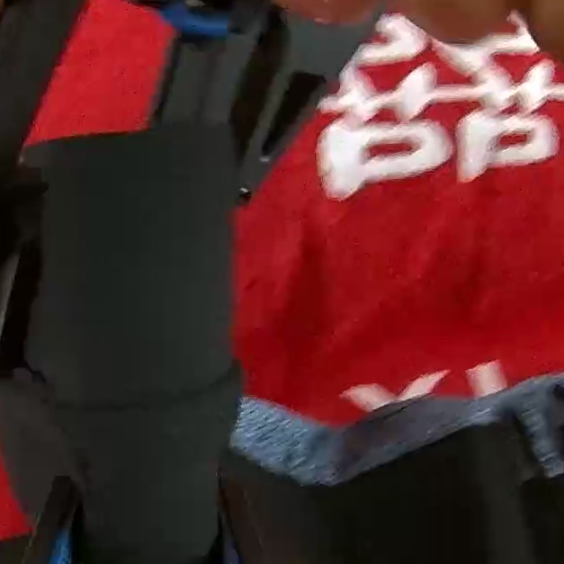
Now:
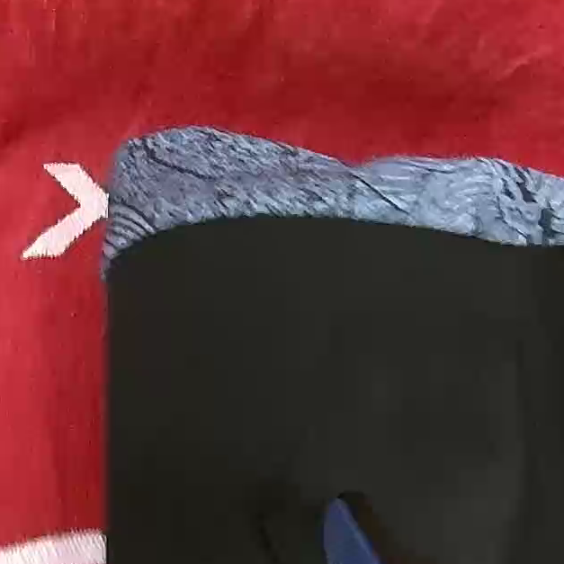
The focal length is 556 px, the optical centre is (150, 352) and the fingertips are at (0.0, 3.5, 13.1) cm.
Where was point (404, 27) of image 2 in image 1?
[562, 227]
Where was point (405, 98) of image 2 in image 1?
out of view
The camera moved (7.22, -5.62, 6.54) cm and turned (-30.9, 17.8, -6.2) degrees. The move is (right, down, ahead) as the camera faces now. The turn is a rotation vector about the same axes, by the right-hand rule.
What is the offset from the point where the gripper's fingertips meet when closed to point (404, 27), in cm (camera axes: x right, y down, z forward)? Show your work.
In image 1: (562, 227)
Lens distortion: too large to triangulate
Depth by eye ~ 18.2 cm
Right of the camera ~ 10.4 cm
Down from the camera ~ -13.3 cm
From the fingertips = (right, down, depth) - fingertips = (10.4, -13.3, 18.2) - (0.0, 3.5, 13.1) = (10.4, -16.8, 5.1) cm
Is that point where the fingertips would close? no
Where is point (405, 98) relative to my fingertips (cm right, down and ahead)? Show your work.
In image 1: out of view, so can't triangulate
Depth by eye ~ 22.5 cm
Right of the camera ~ 12.1 cm
Down from the camera ~ -12.1 cm
From the fingertips = (right, down, depth) - fingertips = (12.1, -12.1, 22.5) - (0.0, 3.5, 13.1) = (12.1, -15.6, 9.4) cm
Is that point where the fingertips would close? no
